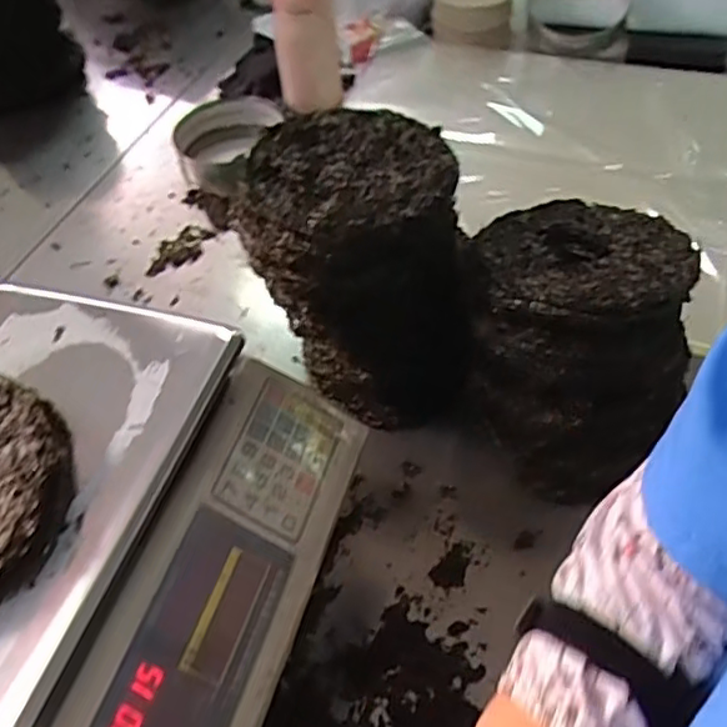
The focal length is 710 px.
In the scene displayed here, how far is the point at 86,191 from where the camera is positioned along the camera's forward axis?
1.13 metres

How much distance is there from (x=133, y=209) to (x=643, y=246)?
2.644 ft

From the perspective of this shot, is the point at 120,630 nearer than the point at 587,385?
Yes

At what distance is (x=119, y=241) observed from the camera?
109.4 cm

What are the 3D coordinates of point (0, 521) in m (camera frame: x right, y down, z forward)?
(-0.219, 0.095, 0.427)

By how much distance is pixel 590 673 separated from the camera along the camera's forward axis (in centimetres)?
30.1

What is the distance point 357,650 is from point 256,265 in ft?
1.26

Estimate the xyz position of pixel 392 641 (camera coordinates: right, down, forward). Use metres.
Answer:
(0.028, 0.269, 0.685)

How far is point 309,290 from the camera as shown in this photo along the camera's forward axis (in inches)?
26.48

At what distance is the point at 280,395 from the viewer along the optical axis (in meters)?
0.56

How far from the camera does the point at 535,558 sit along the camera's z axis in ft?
2.40

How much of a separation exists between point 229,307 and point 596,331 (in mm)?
568

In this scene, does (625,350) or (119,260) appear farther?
(119,260)

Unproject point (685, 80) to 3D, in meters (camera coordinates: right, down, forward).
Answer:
(0.673, -0.592, 1.482)

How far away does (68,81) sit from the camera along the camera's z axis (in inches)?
54.18

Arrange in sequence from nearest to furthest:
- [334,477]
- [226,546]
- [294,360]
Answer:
[226,546] < [334,477] < [294,360]

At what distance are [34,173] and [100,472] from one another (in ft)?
3.13

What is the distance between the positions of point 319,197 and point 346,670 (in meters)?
0.44

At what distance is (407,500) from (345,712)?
0.23 meters

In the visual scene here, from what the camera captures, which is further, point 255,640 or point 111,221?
point 111,221

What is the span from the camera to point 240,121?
1198 millimetres

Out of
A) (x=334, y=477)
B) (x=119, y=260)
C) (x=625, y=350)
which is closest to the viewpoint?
(x=334, y=477)

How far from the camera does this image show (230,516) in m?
0.50
